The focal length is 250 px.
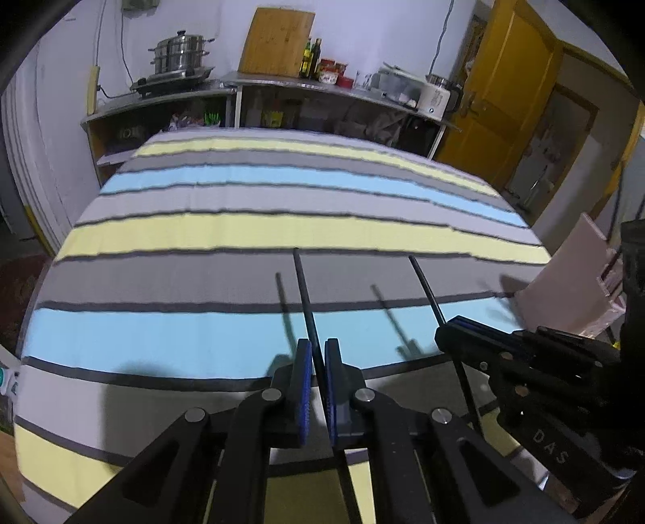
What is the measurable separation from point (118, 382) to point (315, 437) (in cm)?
12.4

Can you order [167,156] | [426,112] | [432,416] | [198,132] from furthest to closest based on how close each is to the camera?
[426,112] > [198,132] > [167,156] > [432,416]

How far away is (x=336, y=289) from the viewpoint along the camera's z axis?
7.26 inches

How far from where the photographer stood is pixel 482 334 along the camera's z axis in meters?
0.115

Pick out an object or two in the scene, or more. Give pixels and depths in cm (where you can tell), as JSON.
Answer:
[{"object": "yellow door", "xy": [507, 92]}, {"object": "striped tablecloth", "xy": [242, 233], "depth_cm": 19.9}, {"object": "counter", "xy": [272, 78]}, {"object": "thin black chopstick", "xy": [304, 290], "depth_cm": 16.9}, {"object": "pink holder", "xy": [564, 282]}, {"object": "steel steamer pot", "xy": [182, 54]}]

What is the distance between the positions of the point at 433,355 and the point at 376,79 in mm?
1545

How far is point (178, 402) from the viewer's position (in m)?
0.112

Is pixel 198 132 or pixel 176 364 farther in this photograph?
pixel 198 132

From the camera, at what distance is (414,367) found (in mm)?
157

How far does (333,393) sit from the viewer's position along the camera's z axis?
8.1 centimetres

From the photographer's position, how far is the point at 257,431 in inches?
2.41

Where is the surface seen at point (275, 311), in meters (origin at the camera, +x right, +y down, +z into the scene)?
(-0.030, 0.020, 0.163)

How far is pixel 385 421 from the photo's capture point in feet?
0.213

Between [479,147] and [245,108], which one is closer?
[245,108]

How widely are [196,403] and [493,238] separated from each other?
40.4cm

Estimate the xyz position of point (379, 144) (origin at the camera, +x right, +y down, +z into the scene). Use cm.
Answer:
(37.2, -85.0, 132.6)

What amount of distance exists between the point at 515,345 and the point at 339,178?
10.49 inches

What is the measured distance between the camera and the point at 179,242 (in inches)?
7.10
